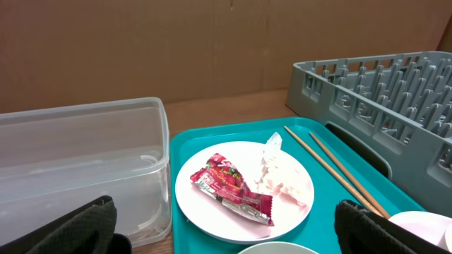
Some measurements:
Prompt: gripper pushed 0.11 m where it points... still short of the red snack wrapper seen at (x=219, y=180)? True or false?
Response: true

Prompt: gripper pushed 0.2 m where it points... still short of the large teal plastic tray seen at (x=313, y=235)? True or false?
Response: false

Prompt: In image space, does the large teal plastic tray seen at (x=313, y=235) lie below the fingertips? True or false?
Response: true

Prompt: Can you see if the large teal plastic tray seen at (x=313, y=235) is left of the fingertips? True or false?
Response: false

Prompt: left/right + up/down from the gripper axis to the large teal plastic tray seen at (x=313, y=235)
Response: 0.101 m to the right, 0.157 m down

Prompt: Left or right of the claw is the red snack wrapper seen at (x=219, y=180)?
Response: left

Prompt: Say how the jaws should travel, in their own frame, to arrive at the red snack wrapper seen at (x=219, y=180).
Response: 0.010 m to the left, 0.135 m down, 0.185 m forward

